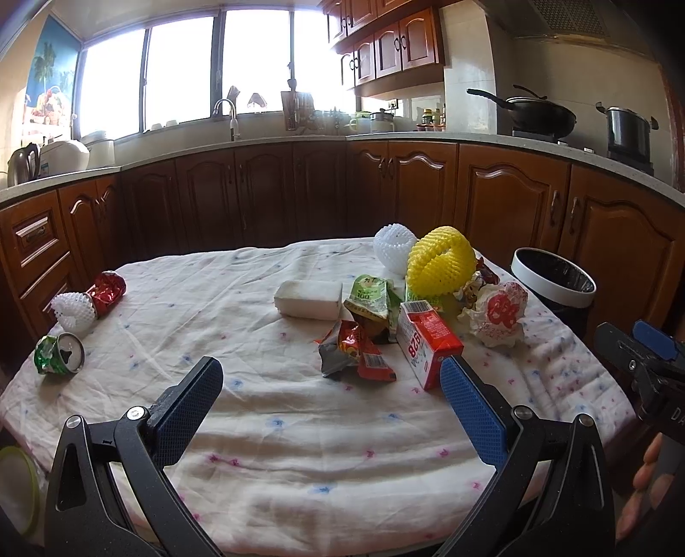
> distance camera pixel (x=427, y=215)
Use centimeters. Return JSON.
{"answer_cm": 107.3}
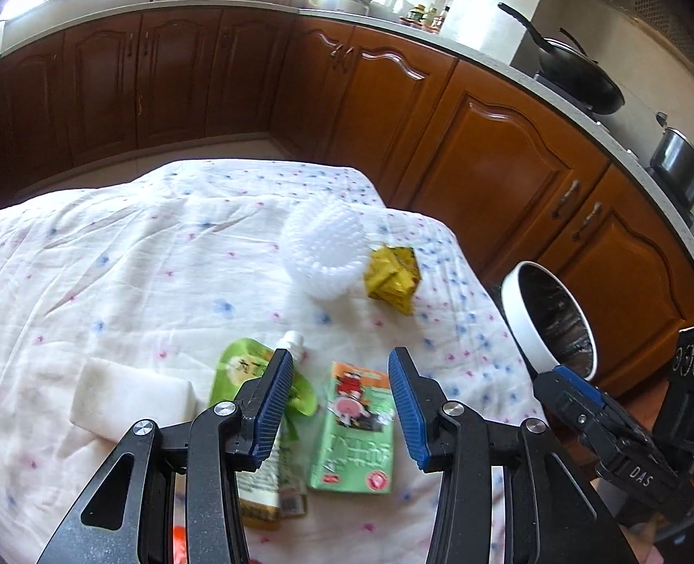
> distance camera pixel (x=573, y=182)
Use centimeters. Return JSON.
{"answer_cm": 43.9}
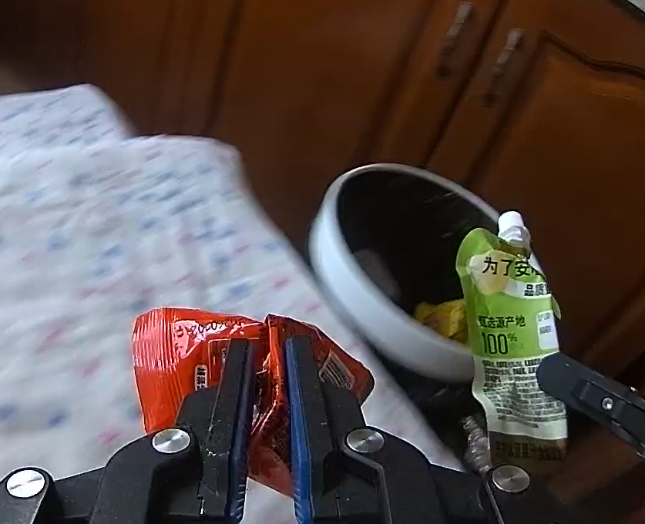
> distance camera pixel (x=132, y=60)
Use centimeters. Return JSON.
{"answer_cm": 85.1}
